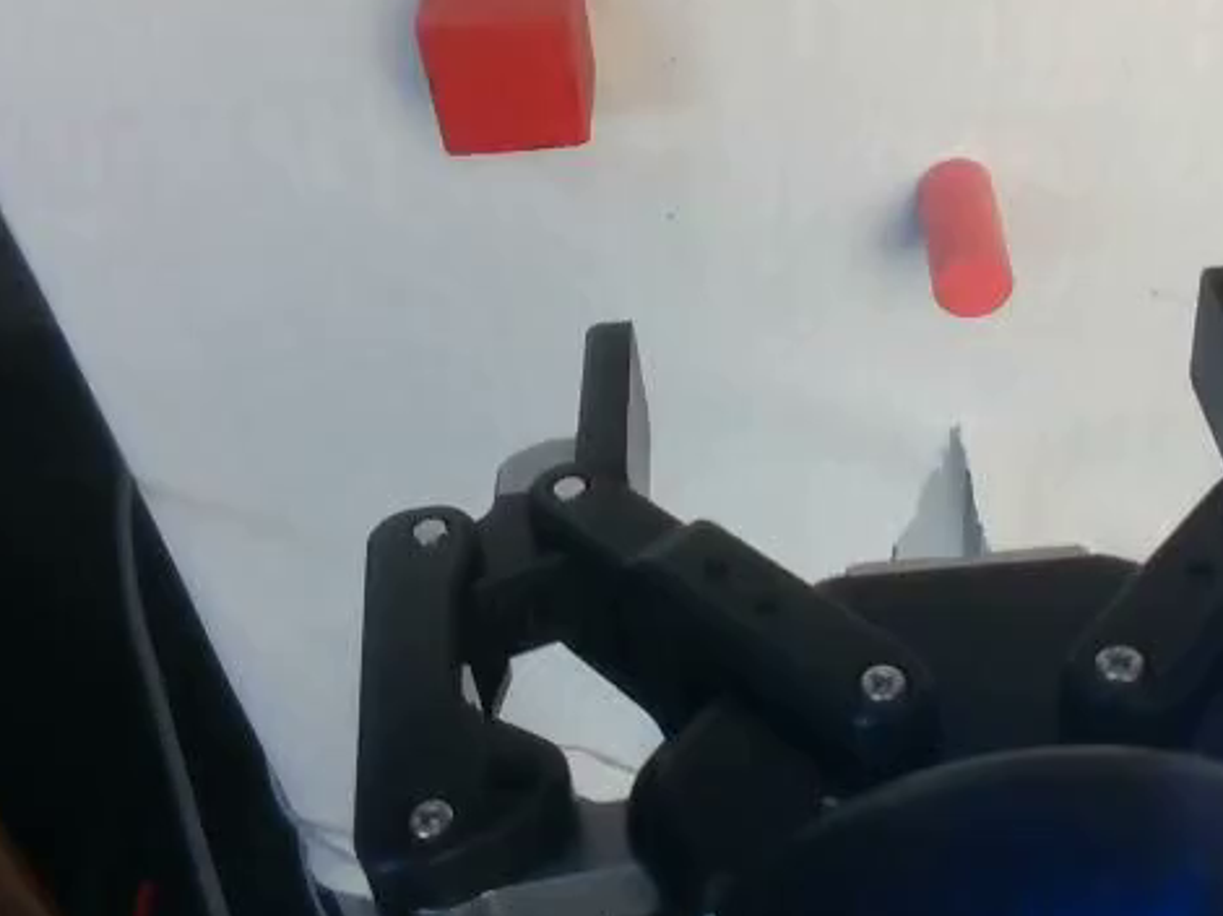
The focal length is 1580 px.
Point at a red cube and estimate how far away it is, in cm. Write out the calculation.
Location: (503, 14)
Edges: (421, 56), (590, 42)
Span in pixels = sqrt((590 - 421)^2 + (56 - 42)^2) = 170 px
Real span: about 5.6 cm
Distance = focal length * real span / span in pixels = 1580 * 5.6 / 170 = 52.0 cm
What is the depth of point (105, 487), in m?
1.493
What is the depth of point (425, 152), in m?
0.603
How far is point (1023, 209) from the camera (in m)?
0.620
